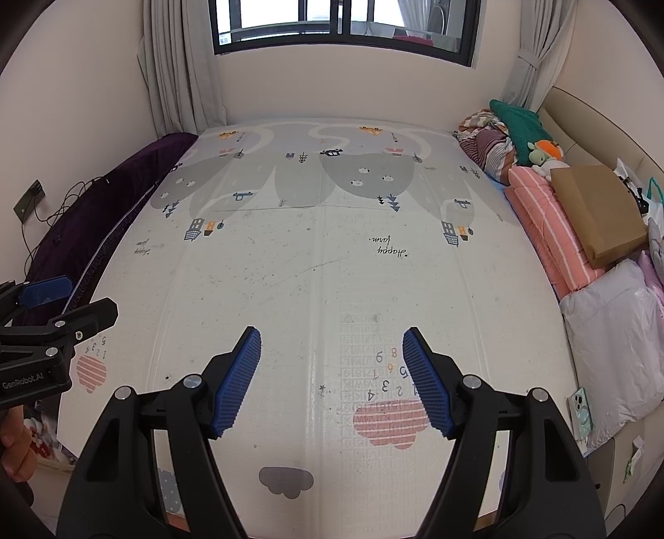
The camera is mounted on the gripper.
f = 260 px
(1) Along the camera's viewing axis, how much farther is point x=400, y=122 than point x=419, y=57? Roughly is fine.
Solution: around 0.33 m
(2) How much further away from here is point x=246, y=82 than point x=116, y=337? Roughly is fine.
Solution: around 0.64 m
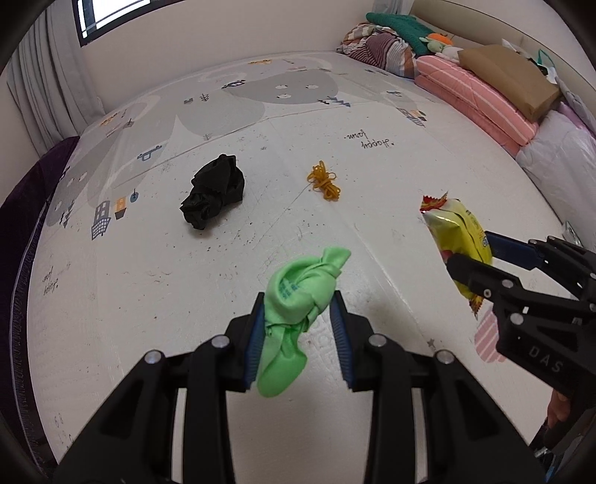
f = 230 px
(3) Along the camera's viewing axis, how much farther is point x=412, y=210 than point x=413, y=277? Roughly is fine.
Solution: around 0.06 m
(4) How much further away from here is point x=425, y=302 than point x=465, y=250? Roughly is fine.
Solution: around 0.16 m
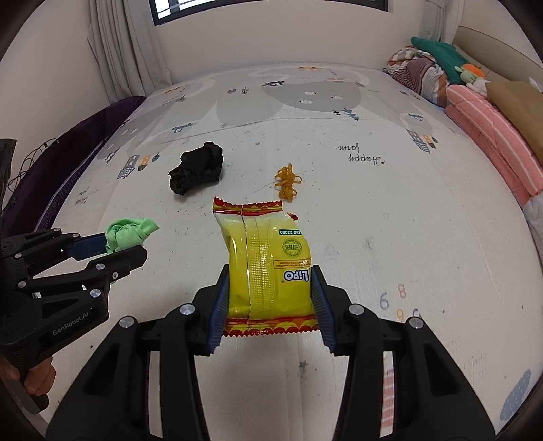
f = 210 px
(5) Along the camera's viewing axis, how much farther is point x=339, y=103 than point x=145, y=221? Roughly is fine.
Solution: around 0.44 m
(6) How much further away from here is point x=180, y=112 than point x=156, y=202? Roughly is fine.
Solution: around 0.28 m
